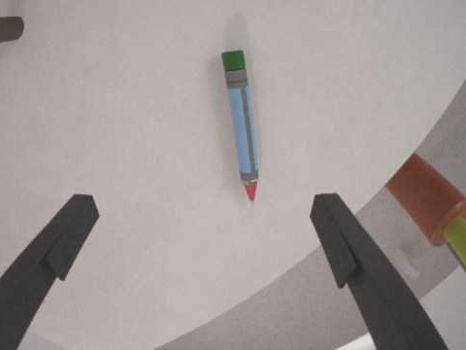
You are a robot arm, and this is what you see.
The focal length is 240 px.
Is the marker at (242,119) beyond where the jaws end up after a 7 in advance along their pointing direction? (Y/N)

N

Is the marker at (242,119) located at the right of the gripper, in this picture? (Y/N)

Y

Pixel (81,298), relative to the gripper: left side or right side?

Confirmed: left.

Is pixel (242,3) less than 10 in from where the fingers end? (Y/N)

Y

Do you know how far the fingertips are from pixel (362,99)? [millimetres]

It's 158 mm.

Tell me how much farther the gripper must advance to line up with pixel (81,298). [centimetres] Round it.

Roughly 9 cm ahead of the tips.

